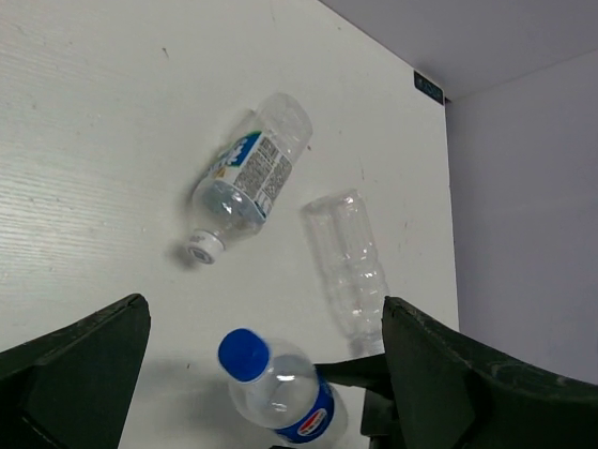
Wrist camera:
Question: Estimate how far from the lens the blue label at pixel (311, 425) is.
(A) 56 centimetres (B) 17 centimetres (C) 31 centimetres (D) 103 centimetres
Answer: C

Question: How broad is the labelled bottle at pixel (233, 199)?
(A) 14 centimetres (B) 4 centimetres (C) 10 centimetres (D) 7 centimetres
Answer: D

